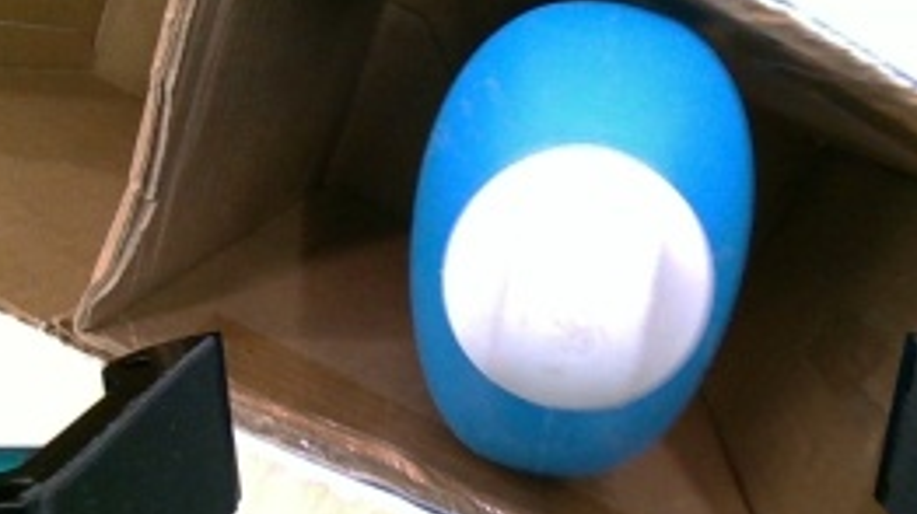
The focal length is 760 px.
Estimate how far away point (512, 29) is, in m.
0.11
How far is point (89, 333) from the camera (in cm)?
13.3
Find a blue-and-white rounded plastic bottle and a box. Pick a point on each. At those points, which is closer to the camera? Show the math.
Blue-and-white rounded plastic bottle: pixel (586, 180), depth ≈ 8.5 cm
Box: pixel (106, 134), depth ≈ 22.9 cm
Depths: 8.5 < 22.9
Closer: blue-and-white rounded plastic bottle
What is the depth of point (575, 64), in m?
0.10
